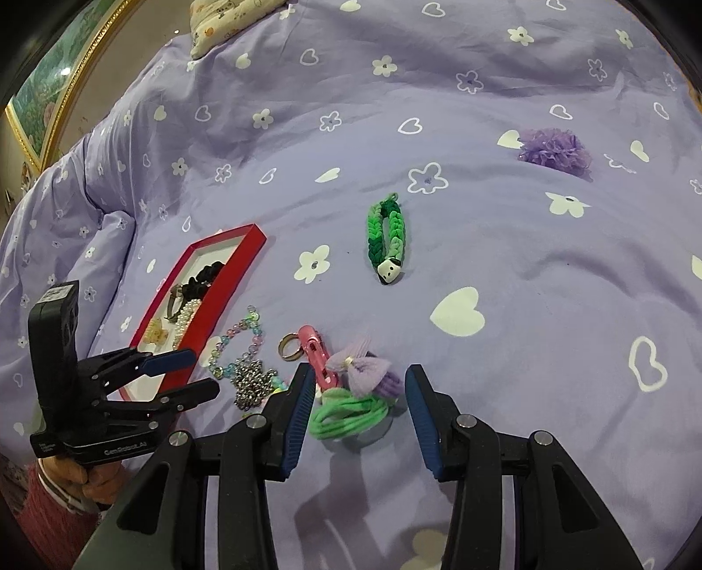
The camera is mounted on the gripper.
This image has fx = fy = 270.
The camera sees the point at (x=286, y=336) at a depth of 8.5 inches.
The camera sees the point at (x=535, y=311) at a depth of 5.6 inches.
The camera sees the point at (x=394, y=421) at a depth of 5.6 inches.
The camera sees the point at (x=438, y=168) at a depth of 9.8 inches.
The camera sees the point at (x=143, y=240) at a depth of 22.7 inches.
